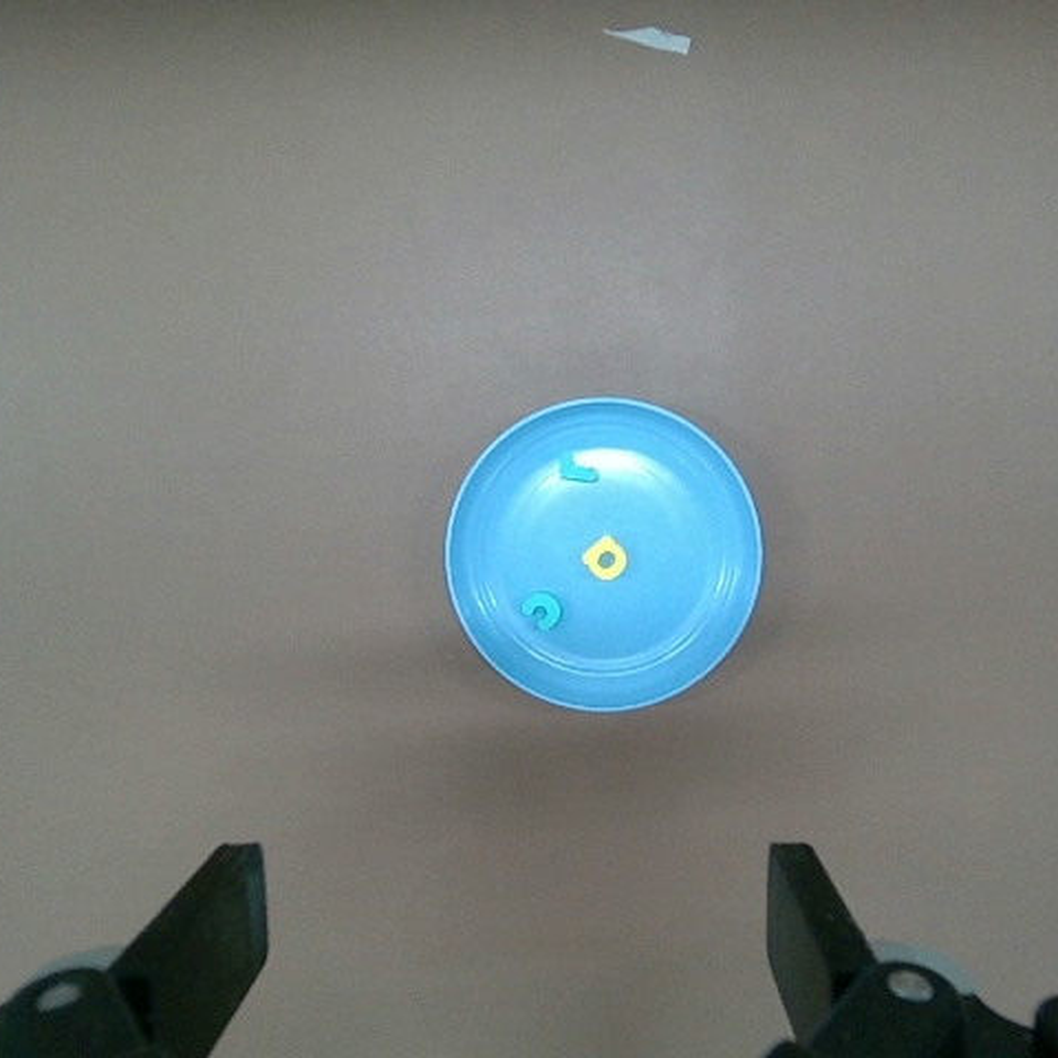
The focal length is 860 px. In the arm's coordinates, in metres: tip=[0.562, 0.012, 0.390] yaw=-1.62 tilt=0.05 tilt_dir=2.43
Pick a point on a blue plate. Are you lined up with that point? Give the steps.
Blue plate: at (602, 549)
Spot straight below the gripper: (576, 557)
Error right in the image ~ 0.017 m
Error up in the image ~ 0.005 m
Image right, in the arm's axes = (cos(yaw), sin(yaw)) = (cos(-1.62), sin(-1.62)) = (-0.049, -0.999)
Image up, in the arm's axes = (-sin(yaw), cos(yaw)) = (0.999, -0.049)
Move = error right * image right + error up * image up = 0.017 * (-0.049, -0.999) + 0.005 * (0.999, -0.049) = (0.004, -0.017) m
New position = tip + move = (0.562, 0.012) + (0.004, -0.017) = (0.566, -0.005) m
Distance to move = sqrt(0.004**2 + (-0.017)**2) = 0.017 m
Lined up (within 0.02 m)? 0.017 < 0.02, so yes
